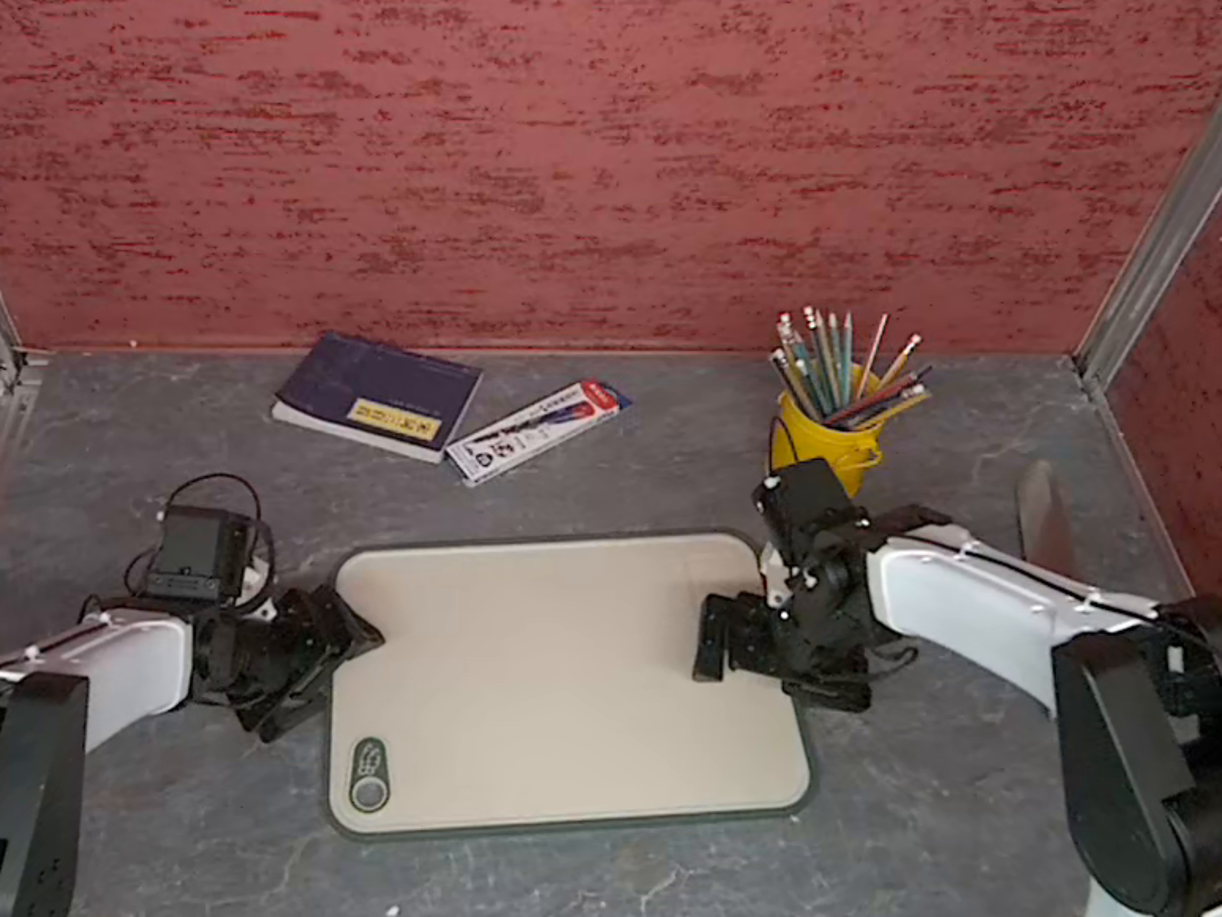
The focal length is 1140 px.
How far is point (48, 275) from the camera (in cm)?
119.3
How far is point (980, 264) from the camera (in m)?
1.175
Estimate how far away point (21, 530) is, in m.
1.089
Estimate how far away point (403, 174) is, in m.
1.095
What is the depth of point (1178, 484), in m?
1.144
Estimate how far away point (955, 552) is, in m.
0.664
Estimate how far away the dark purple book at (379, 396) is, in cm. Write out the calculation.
Edge pixels: (293, 375), (465, 418)
True size ≈ 18.9 cm
Apparent size = sqrt((465 - 293)^2 + (418 - 375)^2) = 177 px
Distance from the camera = focal length * true size / apparent size = 1140 * 18.9 / 177 = 121.7 cm
